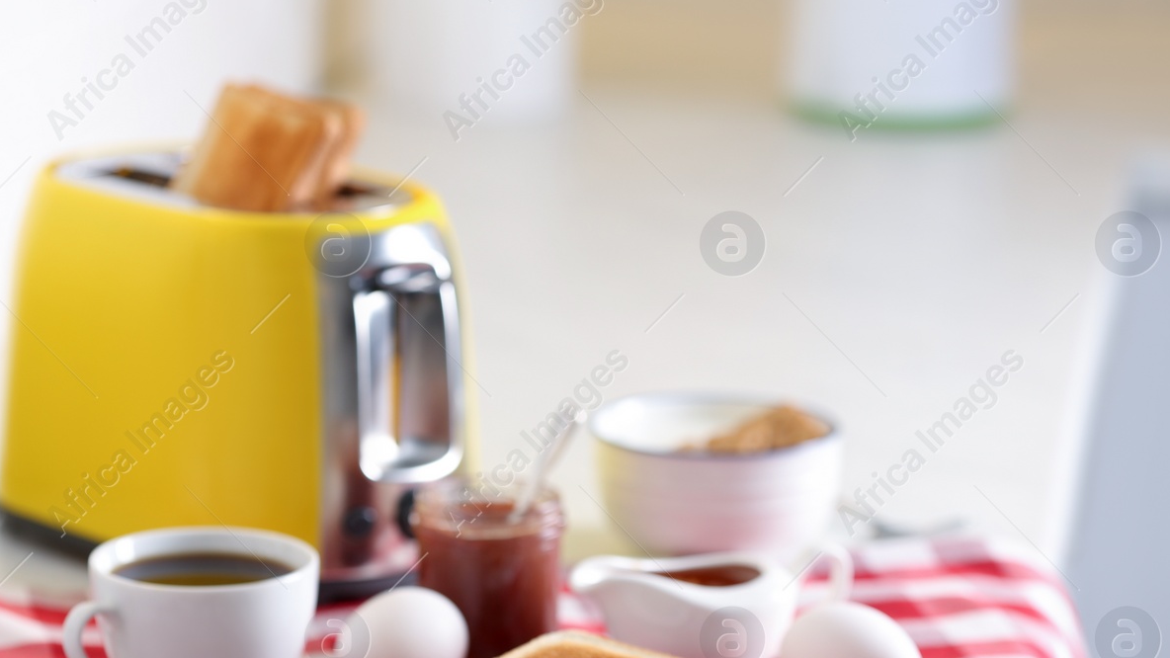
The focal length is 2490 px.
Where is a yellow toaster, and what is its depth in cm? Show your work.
Position in the image: (232, 365)
Edges: (11, 342), (466, 392)
Size in pixels = √((466 − 11)² + (392 − 342)²) = 458 px
Physical size ≈ 21.6 cm
Depth = focal length × physical size / size in pixels = 2490 × 21.6 / 458 = 117.4 cm
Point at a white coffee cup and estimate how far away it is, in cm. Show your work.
Position in the image: (200, 628)
Edges: (63, 644), (313, 613)
Size in pixels = √((313 − 63)² + (644 − 613)²) = 252 px
Physical size ≈ 10.4 cm
Depth = focal length × physical size / size in pixels = 2490 × 10.4 / 252 = 102.8 cm
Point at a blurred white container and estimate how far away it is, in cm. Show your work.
Position in the image: (713, 481)
Edges: (596, 450), (833, 510)
Size in pixels = √((833 − 596)² + (510 − 450)²) = 244 px
Physical size ≈ 11.9 cm
Depth = focal length × physical size / size in pixels = 2490 × 11.9 / 244 = 121.4 cm
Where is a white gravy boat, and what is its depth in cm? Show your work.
Position in the image: (699, 605)
Edges: (569, 582), (844, 598)
Size in pixels = √((844 − 569)² + (598 − 582)²) = 275 px
Physical size ≈ 12.2 cm
Depth = focal length × physical size / size in pixels = 2490 × 12.2 / 275 = 110.5 cm
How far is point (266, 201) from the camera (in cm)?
119.2
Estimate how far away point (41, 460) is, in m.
1.216
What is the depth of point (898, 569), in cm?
122.0
